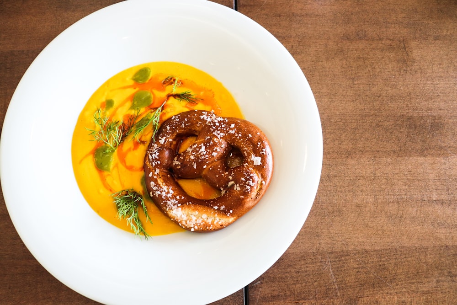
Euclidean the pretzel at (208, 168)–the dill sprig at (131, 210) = 0.076 m
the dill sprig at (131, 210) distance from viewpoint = 0.380 m
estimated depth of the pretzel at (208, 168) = 0.378 m
